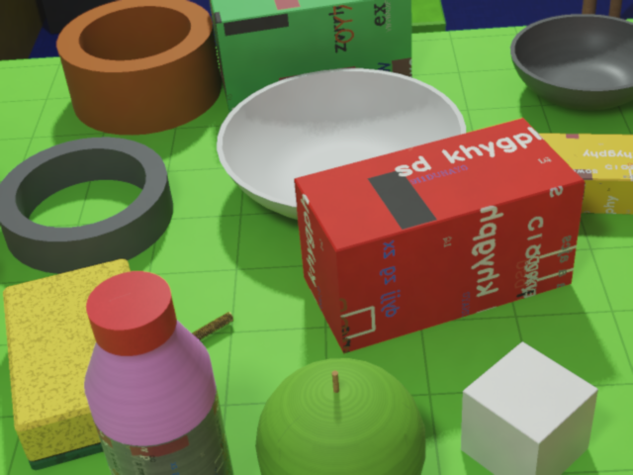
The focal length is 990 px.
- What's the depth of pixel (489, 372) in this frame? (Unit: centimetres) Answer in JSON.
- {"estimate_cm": 42.3}
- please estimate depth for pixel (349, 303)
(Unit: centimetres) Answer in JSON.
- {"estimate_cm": 47.0}
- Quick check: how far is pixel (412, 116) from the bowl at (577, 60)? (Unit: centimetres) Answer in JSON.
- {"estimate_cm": 14.2}
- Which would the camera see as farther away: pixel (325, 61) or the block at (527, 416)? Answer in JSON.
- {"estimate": "pixel (325, 61)"}
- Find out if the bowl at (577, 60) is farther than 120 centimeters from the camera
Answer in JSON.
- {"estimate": false}
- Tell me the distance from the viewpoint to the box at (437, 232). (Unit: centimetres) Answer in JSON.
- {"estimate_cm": 46.2}
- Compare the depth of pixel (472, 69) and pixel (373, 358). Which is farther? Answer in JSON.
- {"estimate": "pixel (472, 69)"}
